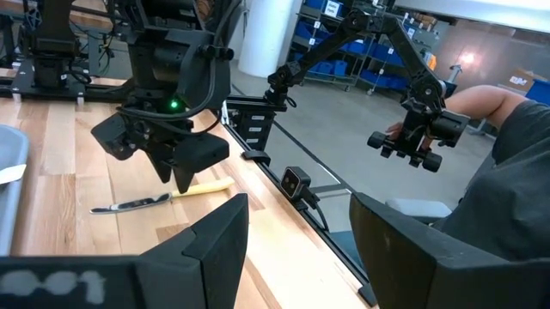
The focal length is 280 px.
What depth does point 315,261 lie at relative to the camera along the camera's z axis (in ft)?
1.311

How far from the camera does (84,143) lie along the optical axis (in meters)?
0.495

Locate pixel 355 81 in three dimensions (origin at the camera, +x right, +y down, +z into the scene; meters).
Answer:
(1.499, -1.453, 5.303)

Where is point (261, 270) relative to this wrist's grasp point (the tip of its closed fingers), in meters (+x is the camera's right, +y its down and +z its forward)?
(-0.030, 0.128, 0.250)

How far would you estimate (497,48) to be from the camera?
3755 mm

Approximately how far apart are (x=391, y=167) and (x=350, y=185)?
2.723 ft

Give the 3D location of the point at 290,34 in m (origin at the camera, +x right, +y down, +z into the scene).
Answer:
(0.244, -2.122, 4.805)

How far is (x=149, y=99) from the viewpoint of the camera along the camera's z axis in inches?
13.03

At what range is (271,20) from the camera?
13.094 feet

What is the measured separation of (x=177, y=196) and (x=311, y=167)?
2.099 meters

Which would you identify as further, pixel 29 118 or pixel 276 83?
pixel 276 83

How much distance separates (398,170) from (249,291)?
2.900m

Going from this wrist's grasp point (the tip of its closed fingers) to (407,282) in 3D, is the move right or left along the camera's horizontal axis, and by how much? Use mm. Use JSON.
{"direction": "right", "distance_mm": 22}

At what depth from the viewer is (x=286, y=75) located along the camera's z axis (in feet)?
2.950

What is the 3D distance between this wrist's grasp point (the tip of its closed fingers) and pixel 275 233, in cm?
33.3

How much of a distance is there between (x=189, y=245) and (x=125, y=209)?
37.8 cm

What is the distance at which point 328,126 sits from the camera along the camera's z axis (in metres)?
3.532

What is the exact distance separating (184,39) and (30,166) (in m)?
0.330

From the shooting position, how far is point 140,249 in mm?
338

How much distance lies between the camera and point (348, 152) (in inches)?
117.05

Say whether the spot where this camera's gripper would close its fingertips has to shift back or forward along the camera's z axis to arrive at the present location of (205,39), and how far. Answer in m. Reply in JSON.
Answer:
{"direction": "forward", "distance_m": 0.165}

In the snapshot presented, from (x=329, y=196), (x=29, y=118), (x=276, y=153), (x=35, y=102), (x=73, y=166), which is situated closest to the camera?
(x=73, y=166)

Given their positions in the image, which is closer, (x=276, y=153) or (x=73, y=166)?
(x=73, y=166)

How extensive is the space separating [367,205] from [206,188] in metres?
0.404

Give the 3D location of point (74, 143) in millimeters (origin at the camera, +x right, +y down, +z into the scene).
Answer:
(-358, -24, 487)

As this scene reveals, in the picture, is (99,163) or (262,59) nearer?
(99,163)

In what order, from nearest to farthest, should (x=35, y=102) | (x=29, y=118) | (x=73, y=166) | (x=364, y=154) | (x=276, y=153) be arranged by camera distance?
1. (x=73, y=166)
2. (x=29, y=118)
3. (x=35, y=102)
4. (x=276, y=153)
5. (x=364, y=154)
